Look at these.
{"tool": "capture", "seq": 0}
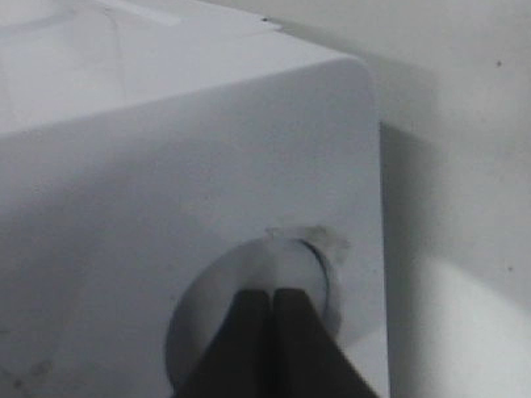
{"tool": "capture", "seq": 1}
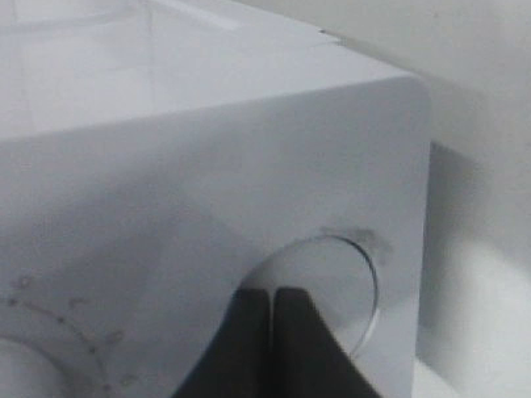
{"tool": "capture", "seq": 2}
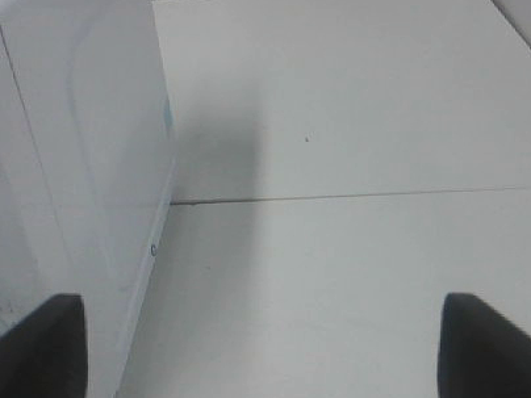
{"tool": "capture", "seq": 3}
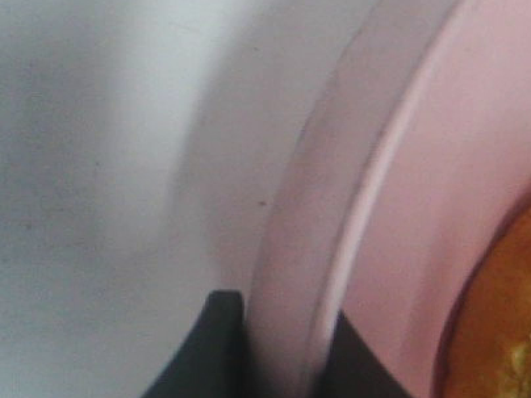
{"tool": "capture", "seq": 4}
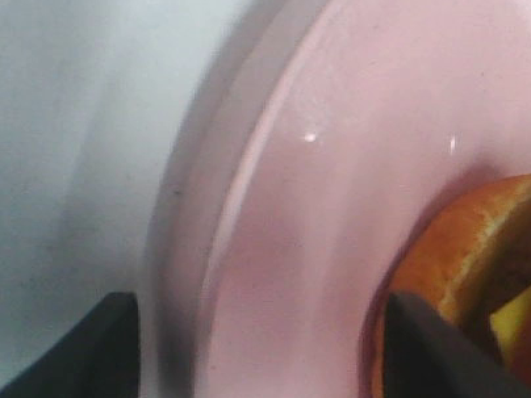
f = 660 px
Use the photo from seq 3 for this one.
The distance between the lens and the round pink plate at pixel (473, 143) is 149 mm.
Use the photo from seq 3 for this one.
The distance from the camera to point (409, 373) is 152 mm.
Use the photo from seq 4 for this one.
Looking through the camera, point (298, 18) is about 142 mm away.
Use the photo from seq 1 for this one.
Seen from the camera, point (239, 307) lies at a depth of 109 mm.
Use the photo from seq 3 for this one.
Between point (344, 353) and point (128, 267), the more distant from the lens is point (128, 267).
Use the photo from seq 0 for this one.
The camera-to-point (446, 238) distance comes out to 138 mm.
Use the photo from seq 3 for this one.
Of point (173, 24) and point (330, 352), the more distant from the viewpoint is point (173, 24).
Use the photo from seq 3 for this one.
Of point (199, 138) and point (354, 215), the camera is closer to point (354, 215).
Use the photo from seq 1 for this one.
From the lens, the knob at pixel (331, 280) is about 126 mm away.
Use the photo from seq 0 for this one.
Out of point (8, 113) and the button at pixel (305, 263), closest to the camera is point (8, 113).
